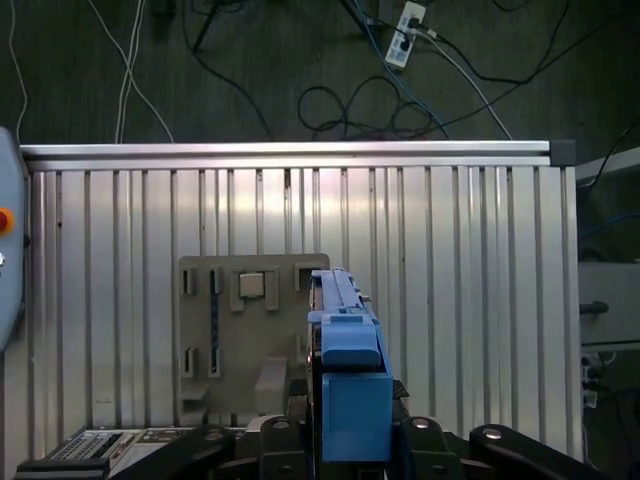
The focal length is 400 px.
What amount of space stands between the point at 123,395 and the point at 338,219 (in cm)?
38.6

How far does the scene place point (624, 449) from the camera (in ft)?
4.673

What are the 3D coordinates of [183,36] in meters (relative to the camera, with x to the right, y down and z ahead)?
(-0.475, -0.737, 1.392)

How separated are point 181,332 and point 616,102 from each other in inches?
67.17

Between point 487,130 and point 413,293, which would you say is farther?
point 487,130

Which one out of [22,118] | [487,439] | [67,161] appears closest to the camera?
[487,439]

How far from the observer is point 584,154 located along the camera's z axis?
1.444m

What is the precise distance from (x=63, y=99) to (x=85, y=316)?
1.188 m

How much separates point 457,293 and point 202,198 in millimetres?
386

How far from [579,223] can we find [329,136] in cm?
96.9

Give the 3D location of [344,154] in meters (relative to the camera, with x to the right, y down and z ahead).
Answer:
(0.038, -0.128, 0.564)

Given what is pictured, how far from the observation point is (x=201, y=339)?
1.780 ft

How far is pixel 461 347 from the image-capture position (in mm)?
563

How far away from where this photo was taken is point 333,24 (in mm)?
1404

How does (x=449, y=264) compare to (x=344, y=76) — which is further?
(x=344, y=76)

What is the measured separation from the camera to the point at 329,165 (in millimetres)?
562

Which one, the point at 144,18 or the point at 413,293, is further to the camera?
the point at 144,18

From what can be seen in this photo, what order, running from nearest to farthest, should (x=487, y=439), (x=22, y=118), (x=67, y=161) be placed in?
(x=487, y=439), (x=67, y=161), (x=22, y=118)

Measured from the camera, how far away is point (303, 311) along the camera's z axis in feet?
1.797

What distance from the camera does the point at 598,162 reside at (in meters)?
1.272

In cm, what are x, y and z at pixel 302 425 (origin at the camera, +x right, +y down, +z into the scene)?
(-0.4, 5.2, 11.3)

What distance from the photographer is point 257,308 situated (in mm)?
545

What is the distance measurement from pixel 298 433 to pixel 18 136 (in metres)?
1.708
